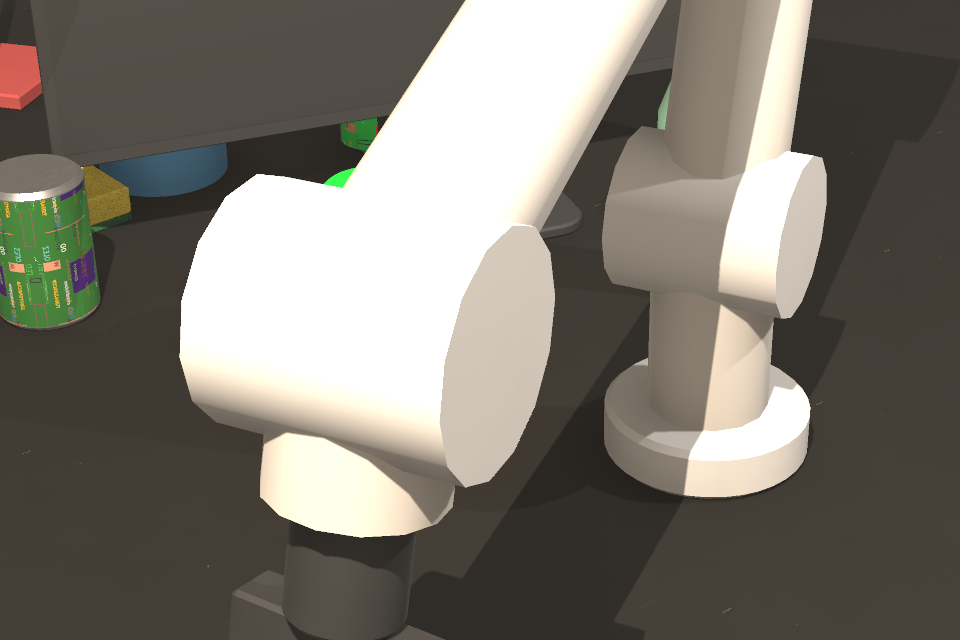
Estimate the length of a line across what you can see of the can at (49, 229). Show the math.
True span ≈ 12.6 cm
Opposite edges: (49, 329), (50, 154)
Span in pixels = √((50 − 49)² + (329 − 154)²) = 175 px
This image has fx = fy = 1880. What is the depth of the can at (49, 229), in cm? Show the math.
Distance from the camera = focal length × true span / span in pixels = 1880 × 12.6 / 175 = 135.4 cm
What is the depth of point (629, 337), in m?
1.34
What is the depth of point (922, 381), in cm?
128.4
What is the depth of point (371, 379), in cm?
66.5
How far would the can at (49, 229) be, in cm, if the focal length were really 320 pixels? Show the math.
Distance from the camera = focal length × true span / span in pixels = 320 × 12.6 / 175 = 23.0 cm
